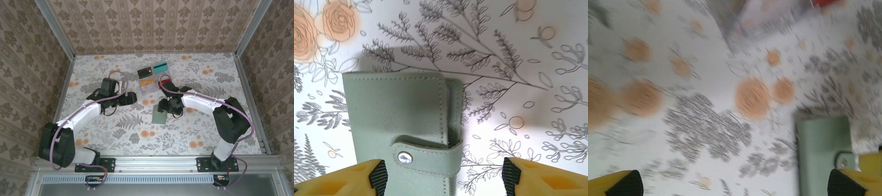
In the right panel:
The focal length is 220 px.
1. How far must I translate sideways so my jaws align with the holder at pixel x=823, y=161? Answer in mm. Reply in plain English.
Taken left-right from the claw, the holder at pixel x=823, y=161 is located 97 mm right.
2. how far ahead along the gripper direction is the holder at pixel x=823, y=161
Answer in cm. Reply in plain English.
Counting only the direction the gripper points, the holder at pixel x=823, y=161 is ahead of the jaw tips by 11.3 cm.
